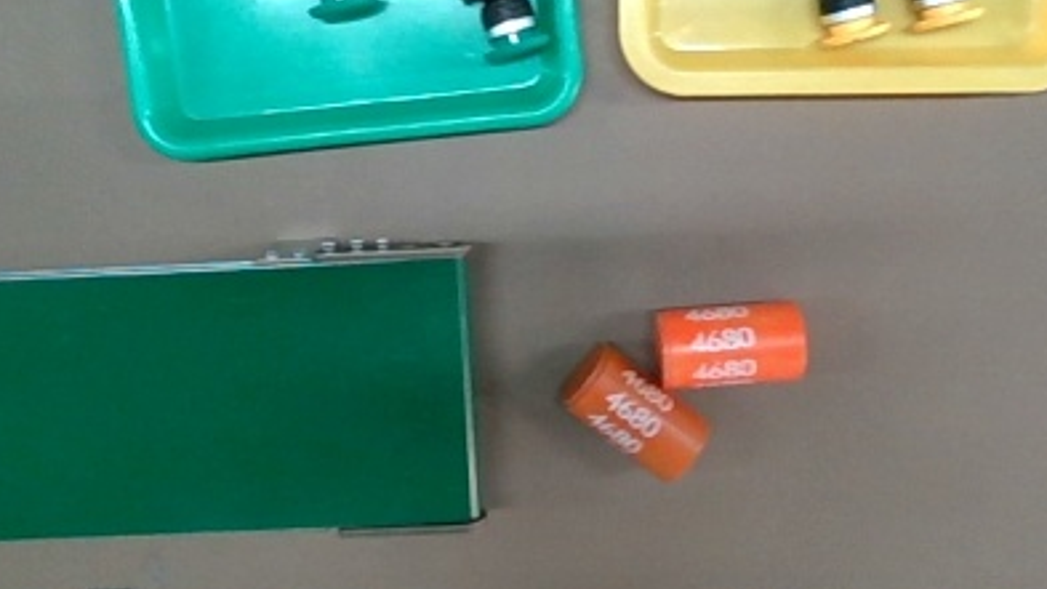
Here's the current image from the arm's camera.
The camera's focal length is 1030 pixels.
[request] What is the position of the orange cylinder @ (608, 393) in millimeters, measured from the camera along the axes x forward, y right, z down?
[reply] (593, 52, 82)
